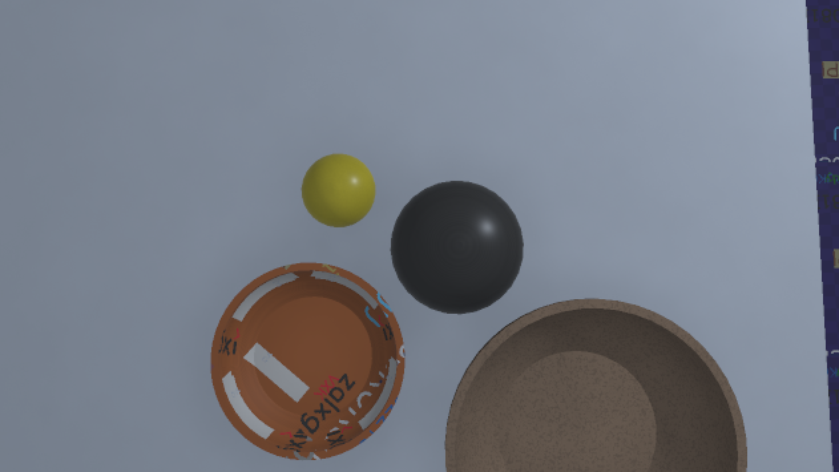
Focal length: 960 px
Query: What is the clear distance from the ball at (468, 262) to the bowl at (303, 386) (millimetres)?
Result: 13 millimeters
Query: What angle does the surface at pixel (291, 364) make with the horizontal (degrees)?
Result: 0°
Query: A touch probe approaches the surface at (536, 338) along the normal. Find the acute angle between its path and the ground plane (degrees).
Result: 37°
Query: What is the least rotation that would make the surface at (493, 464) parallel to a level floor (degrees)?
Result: 43°
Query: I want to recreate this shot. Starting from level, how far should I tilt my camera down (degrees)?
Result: 88°
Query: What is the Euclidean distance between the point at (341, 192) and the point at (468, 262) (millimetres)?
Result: 86 millimeters
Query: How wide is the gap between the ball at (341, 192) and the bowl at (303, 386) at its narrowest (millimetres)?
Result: 22 millimeters
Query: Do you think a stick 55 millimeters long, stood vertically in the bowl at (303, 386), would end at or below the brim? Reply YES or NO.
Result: NO
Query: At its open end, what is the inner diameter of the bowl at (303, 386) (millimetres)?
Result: 100 millimeters
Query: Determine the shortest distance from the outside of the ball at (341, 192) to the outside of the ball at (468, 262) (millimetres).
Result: 19 millimeters
